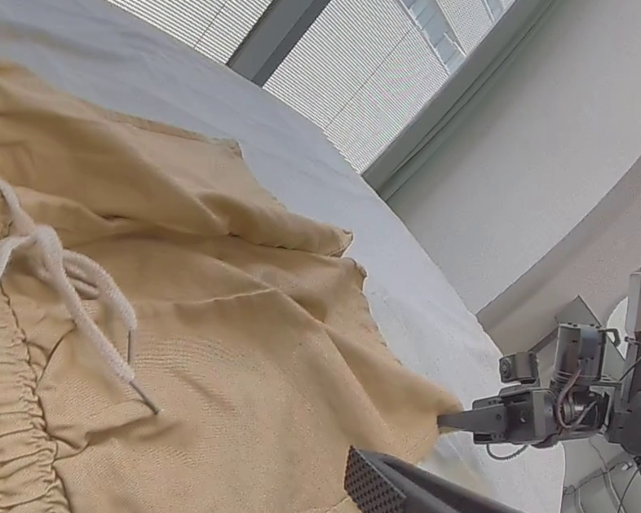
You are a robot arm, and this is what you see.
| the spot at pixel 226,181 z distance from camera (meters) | 0.457 |
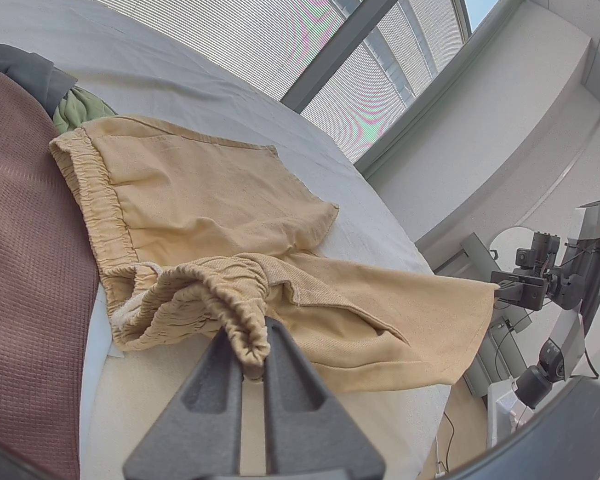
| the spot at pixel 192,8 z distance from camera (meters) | 0.670 |
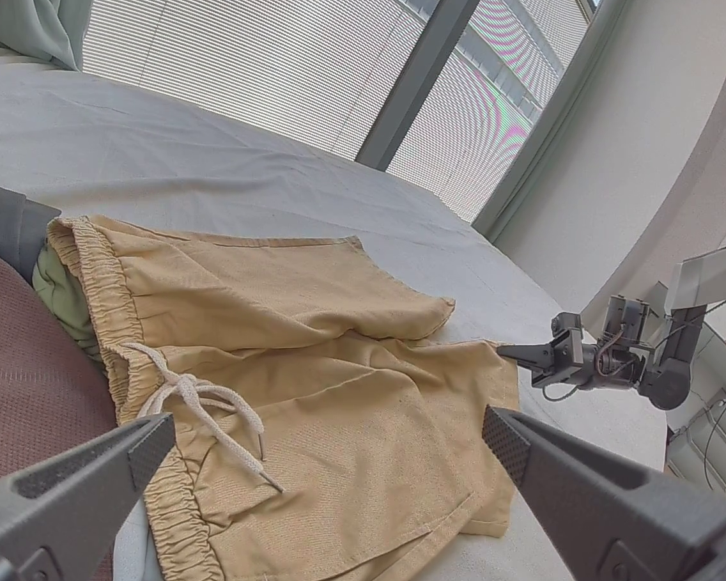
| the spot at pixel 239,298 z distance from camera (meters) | 0.236 |
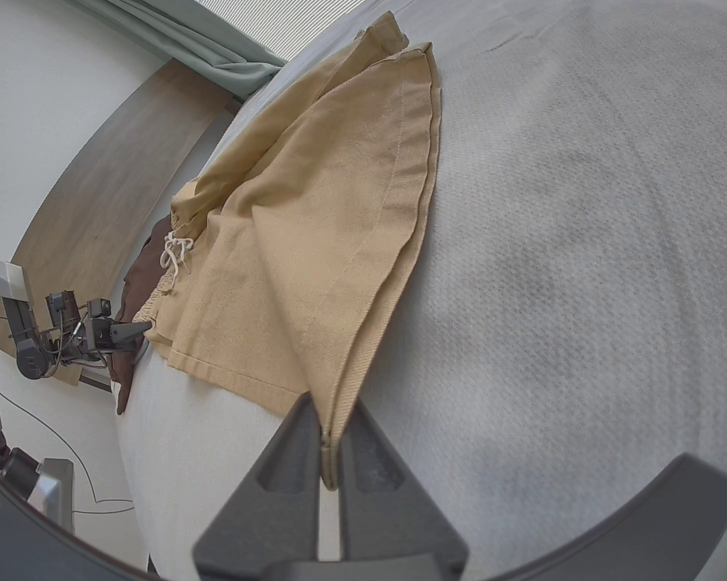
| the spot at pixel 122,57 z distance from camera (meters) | 0.567 |
